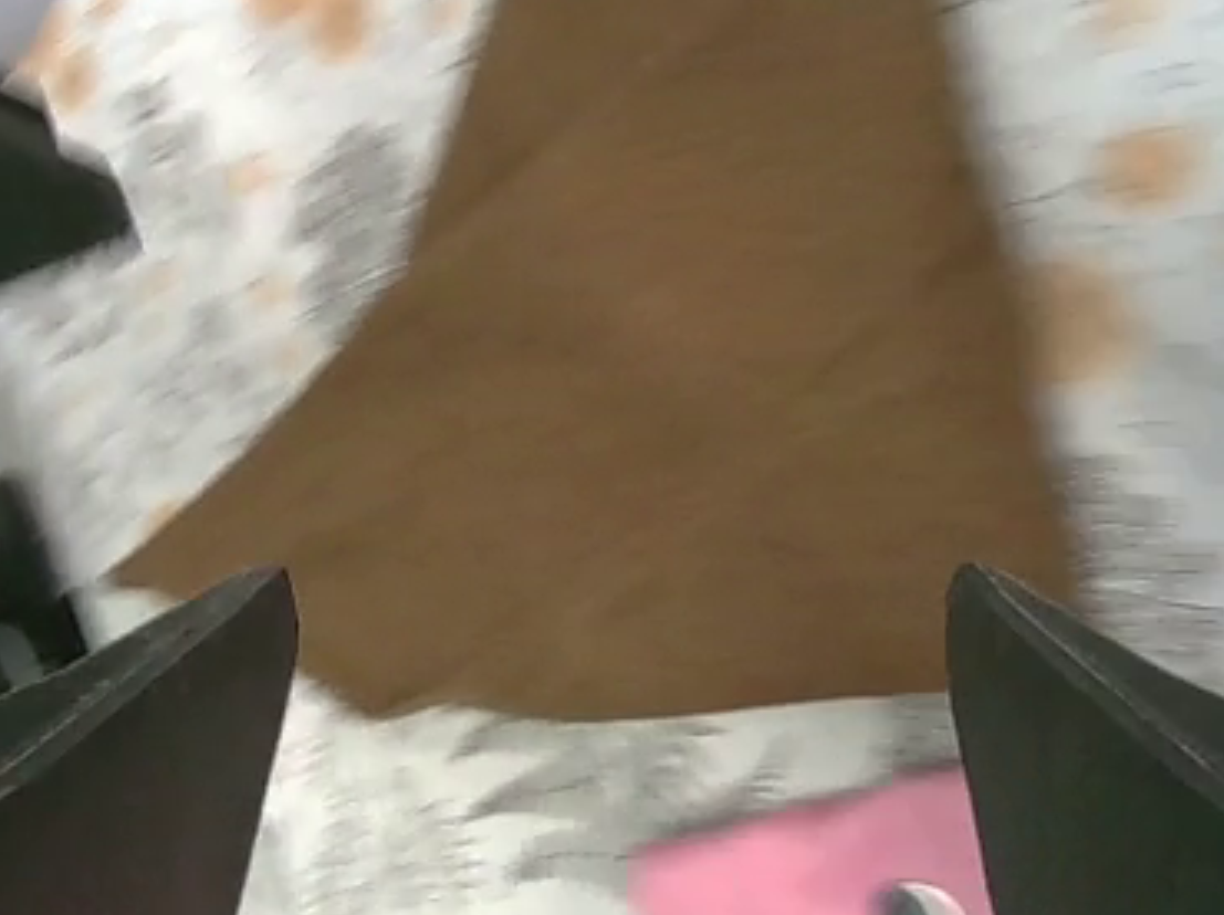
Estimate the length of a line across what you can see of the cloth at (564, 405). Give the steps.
True span ≈ 21.1 cm
Opposite edges: (494, 29), (623, 713)
Apparent span = √((623 − 494)² + (713 − 29)²) = 696 px
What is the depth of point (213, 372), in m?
0.479
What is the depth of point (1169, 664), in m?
0.274
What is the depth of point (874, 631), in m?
0.312
